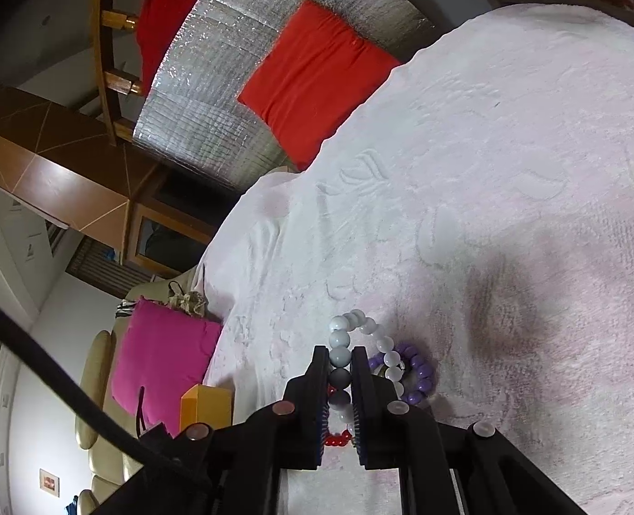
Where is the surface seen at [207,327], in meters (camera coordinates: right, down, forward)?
(-0.305, 0.188, 0.714)

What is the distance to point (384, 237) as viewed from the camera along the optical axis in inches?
10.33

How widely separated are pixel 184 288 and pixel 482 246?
1041 mm

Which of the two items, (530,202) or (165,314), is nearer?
(530,202)

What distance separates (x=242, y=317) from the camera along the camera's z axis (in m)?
0.547

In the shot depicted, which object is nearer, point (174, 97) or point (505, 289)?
point (505, 289)

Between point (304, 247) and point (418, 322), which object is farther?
point (304, 247)

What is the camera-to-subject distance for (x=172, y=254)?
1131mm

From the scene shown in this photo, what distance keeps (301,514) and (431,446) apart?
0.803 feet

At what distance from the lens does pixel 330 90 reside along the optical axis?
1.998 ft

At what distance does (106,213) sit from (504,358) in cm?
129.9

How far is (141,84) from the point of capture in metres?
0.782

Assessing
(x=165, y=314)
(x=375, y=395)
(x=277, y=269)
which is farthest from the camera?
(x=165, y=314)

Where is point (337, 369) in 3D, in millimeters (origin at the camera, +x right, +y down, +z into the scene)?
(8, 47, 111)

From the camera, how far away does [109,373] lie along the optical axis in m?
0.817

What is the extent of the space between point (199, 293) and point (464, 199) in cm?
77.0

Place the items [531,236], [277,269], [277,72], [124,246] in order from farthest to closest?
[124,246]
[277,72]
[277,269]
[531,236]

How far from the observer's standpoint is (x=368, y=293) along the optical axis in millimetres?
247

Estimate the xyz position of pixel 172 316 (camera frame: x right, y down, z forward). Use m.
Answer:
(-0.435, 0.167, 0.742)

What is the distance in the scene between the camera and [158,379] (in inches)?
24.72

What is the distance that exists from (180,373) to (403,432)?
74.5cm

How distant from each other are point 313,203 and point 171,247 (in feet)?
2.904

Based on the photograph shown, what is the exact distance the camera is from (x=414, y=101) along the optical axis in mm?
332
